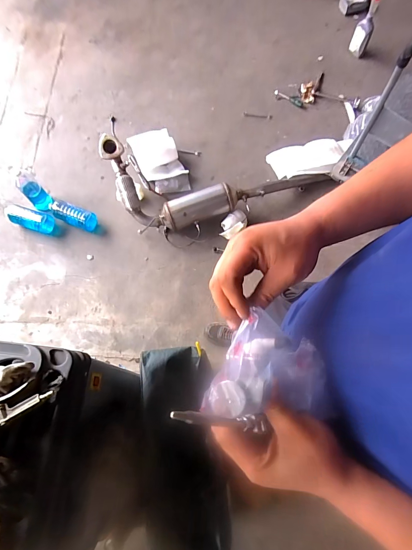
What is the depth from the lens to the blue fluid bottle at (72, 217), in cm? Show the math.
Edge pixels: (49, 207), (101, 227)
True size parallel to the image plane ≈ 27.7 cm
Apparent size = √((101 − 49)² + (227 − 207)²) = 56 px
Focal length ≈ 310 px
Depth = focal length × true size ÷ apparent size = 310 × 27.7 ÷ 56 = 153.3 cm
